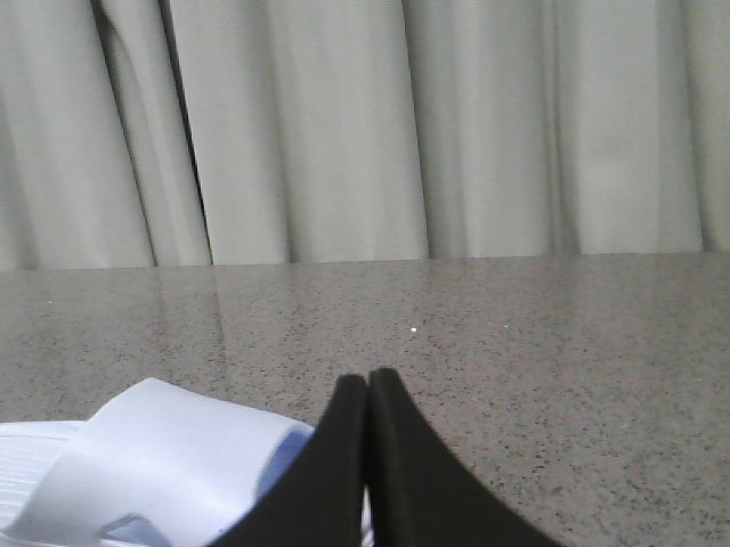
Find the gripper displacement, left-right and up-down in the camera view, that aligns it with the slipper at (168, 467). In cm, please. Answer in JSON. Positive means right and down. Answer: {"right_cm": -7.7, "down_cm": 8.0}
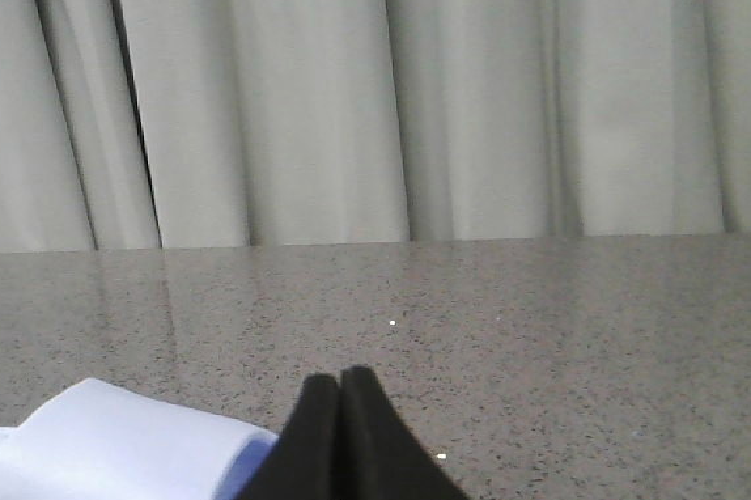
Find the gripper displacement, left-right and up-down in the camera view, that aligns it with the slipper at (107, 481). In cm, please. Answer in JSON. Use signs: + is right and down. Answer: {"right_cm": -7.8, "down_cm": 8.0}
